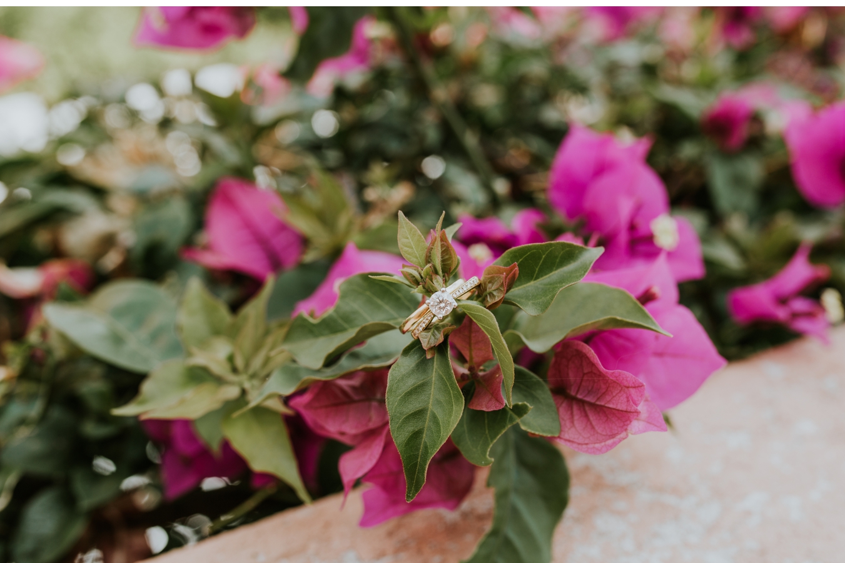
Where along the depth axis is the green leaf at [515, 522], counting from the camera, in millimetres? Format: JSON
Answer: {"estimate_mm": 155}
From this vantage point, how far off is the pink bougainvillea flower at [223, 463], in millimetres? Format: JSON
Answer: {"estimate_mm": 191}
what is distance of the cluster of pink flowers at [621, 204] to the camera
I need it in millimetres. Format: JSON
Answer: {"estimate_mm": 167}
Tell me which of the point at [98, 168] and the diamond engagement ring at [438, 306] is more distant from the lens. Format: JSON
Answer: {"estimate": "point at [98, 168]"}
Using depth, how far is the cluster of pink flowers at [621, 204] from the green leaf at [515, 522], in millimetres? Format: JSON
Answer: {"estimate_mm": 81}
